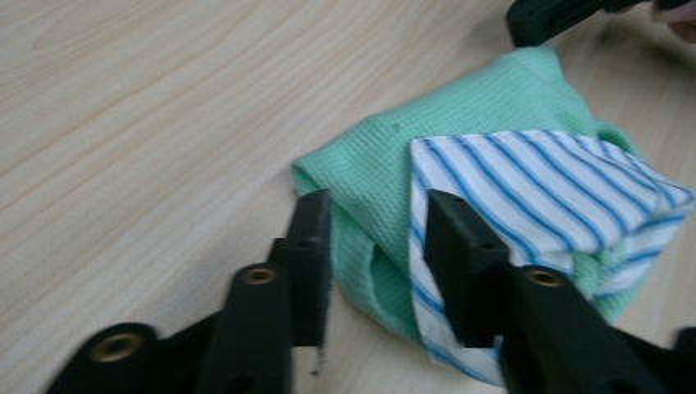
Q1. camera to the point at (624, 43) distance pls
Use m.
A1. 0.25 meters

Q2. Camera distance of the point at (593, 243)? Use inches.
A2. 5 inches

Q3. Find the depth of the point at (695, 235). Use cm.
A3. 19 centimeters

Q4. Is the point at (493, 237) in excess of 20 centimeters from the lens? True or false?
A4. false

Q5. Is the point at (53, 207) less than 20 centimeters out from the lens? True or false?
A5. true

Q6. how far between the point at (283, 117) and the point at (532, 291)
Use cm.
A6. 14 centimeters

